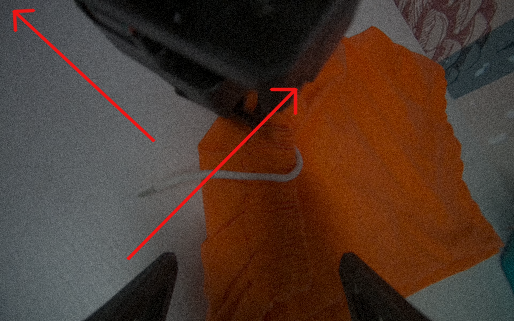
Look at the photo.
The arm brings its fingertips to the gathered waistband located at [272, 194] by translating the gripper 0.011 metres to the right, 0.001 metres up and 0.054 metres forward.
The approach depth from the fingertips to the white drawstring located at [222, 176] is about 0.058 metres.
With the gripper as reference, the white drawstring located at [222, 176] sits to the left.
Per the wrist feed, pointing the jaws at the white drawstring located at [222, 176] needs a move up.
